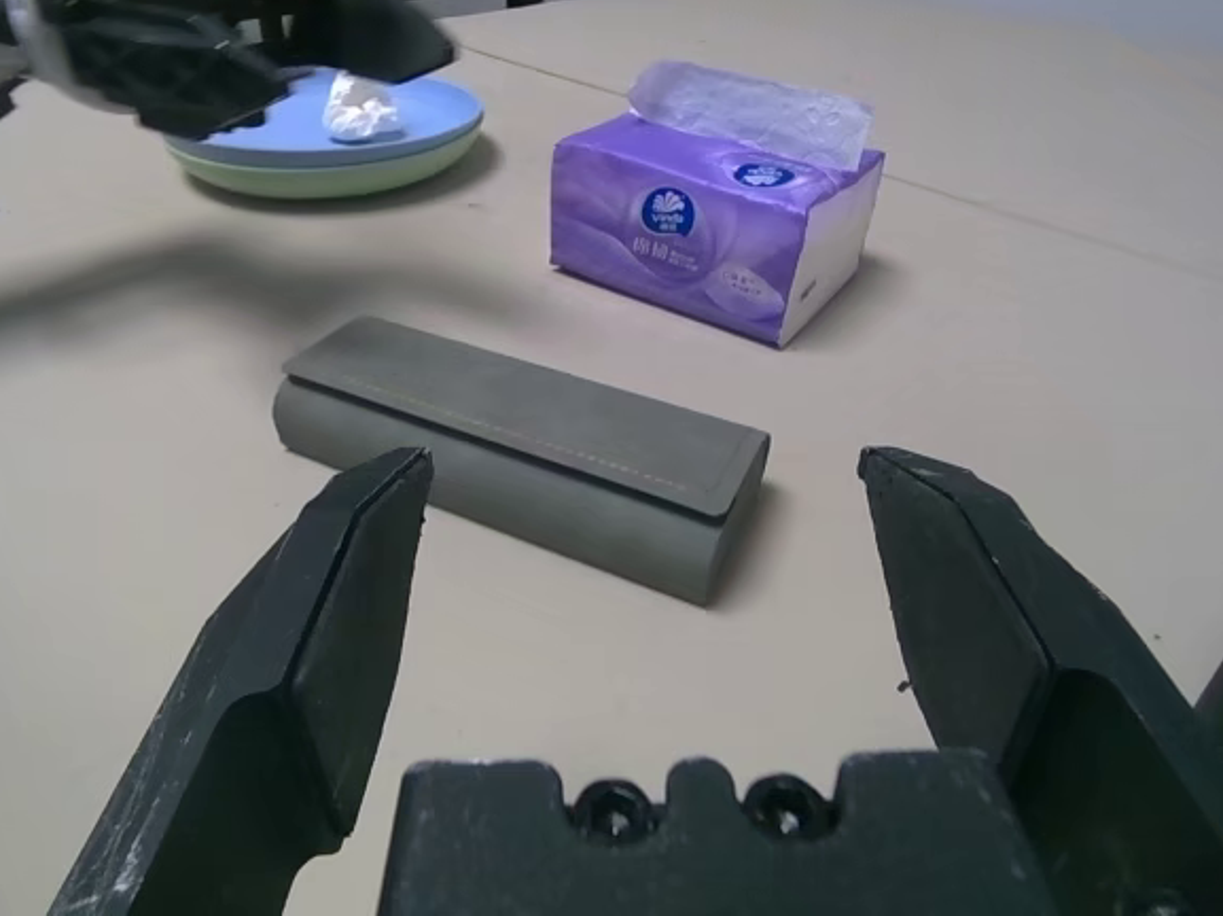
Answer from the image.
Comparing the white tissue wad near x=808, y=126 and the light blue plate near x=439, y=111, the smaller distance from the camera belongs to the white tissue wad.
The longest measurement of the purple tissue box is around 0.14 m.
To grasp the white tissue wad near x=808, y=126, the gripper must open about 0.03 m.
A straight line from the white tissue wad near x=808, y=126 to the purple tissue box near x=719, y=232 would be 0.06 m long.
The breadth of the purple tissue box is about 0.08 m.
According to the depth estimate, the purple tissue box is 0.33 m from the camera.
